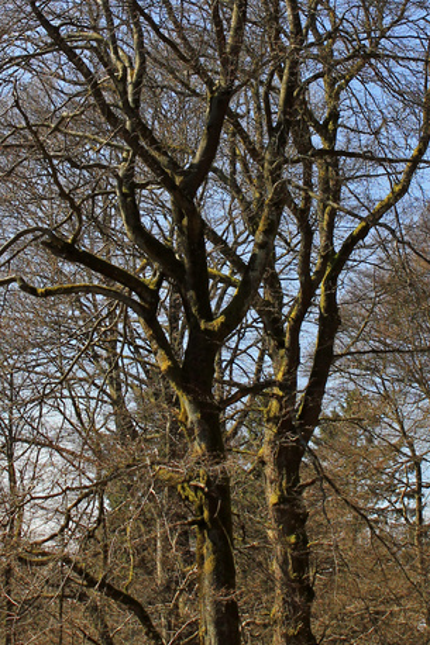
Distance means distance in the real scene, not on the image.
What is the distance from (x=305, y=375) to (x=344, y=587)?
7.80 ft

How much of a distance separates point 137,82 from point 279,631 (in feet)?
17.4

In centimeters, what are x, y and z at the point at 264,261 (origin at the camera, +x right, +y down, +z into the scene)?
(42, -53, 911)

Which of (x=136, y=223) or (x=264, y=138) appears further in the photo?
(x=264, y=138)

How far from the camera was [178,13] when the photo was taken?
9287 millimetres

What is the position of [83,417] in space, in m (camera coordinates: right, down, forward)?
(-1.43, 1.03, 11.81)

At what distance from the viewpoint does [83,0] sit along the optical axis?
28.8 feet

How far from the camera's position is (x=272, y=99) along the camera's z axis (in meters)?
12.5

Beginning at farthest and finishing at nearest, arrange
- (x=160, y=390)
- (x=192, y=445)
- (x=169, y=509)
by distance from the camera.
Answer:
(x=160, y=390) > (x=169, y=509) > (x=192, y=445)

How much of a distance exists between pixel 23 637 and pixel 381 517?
444 cm

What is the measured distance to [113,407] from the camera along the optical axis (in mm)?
11674

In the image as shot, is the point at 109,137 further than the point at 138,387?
No

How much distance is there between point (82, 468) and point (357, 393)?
12.4 feet

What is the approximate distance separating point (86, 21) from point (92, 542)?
4.49 metres

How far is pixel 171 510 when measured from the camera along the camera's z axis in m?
10.3

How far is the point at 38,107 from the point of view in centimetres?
995

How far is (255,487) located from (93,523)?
4.45 metres

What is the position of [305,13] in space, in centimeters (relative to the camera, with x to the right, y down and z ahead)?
(82, -282, 959)

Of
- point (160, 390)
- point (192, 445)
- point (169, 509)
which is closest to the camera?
point (192, 445)

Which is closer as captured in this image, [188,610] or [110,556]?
[110,556]

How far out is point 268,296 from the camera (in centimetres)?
1159

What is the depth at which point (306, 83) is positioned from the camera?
9487 mm

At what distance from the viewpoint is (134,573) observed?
391 inches
